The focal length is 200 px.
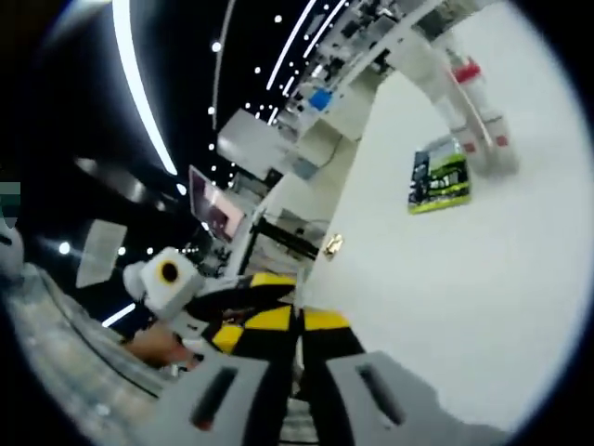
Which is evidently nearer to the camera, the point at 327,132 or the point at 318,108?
the point at 318,108

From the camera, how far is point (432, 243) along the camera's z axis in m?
0.213

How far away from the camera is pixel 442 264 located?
0.184 metres

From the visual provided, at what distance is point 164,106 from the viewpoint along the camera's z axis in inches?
80.26

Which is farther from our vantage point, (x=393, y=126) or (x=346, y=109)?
(x=346, y=109)

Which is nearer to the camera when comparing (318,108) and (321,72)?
(318,108)

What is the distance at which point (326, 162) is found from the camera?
3614mm

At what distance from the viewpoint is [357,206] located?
0.447m

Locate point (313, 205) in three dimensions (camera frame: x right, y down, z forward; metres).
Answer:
(0.169, -0.171, 2.087)

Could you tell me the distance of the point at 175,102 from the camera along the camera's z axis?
7.283 ft

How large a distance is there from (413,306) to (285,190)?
184.4 cm

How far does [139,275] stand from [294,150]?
162.37 inches

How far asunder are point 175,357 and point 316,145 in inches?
145.88

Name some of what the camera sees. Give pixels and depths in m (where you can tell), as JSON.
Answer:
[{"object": "green-black flat packet", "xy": [440, 181], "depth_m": 0.234}, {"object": "white pump bottles", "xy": [473, 112]}]

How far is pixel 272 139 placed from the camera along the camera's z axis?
435.4 cm

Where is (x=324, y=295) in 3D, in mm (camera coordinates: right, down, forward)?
(56, 153, 384)

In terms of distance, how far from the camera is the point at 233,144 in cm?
413.5

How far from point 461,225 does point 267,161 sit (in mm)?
4504
